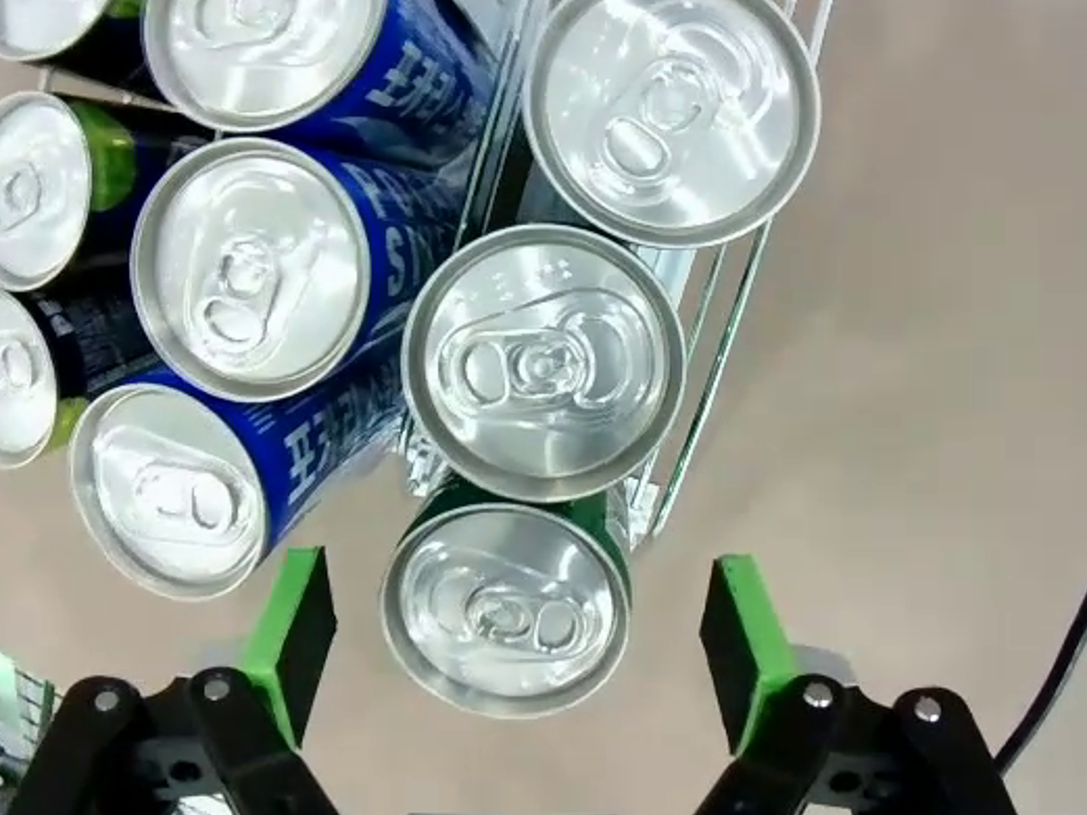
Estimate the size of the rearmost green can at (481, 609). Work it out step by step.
Actual size ≈ 5.2 cm
Opposite edges: (382, 609), (626, 609)
Apparent size = 626 − 382 = 244 px
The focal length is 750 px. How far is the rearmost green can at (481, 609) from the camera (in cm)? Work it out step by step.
Depth = focal length × actual size / apparent size = 750 × 5.2 / 244 = 16.0 cm
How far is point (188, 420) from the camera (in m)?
0.148
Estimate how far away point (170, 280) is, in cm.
14.4
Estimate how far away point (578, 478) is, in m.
0.143
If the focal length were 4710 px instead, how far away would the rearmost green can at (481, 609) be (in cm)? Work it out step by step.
Depth = focal length × actual size / apparent size = 4710 × 5.2 / 244 = 100.4 cm
